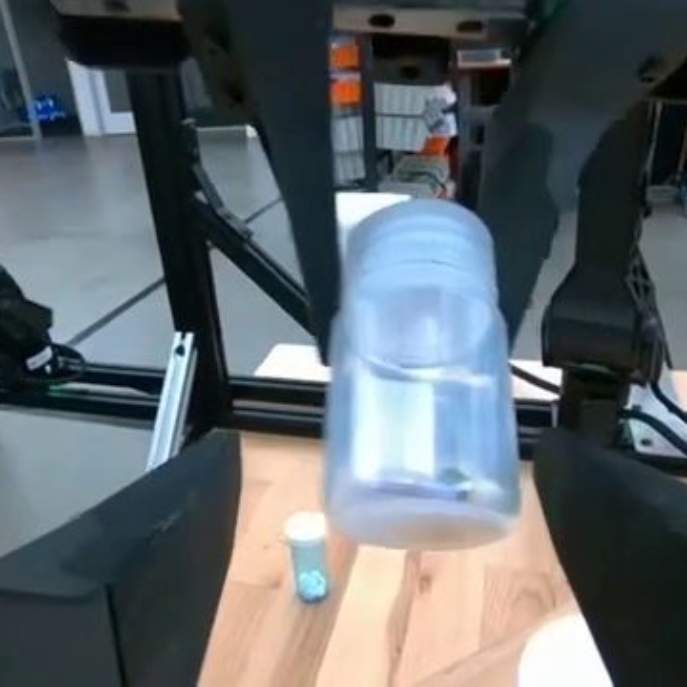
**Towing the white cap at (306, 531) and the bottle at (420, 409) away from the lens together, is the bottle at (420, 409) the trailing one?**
Yes.

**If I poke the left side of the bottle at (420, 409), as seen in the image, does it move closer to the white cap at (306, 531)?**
No.

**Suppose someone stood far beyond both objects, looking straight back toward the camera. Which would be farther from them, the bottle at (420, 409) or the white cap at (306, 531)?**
The bottle.

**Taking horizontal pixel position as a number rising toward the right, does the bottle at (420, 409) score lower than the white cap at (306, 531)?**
No.

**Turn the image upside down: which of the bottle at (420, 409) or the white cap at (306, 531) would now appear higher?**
The white cap.

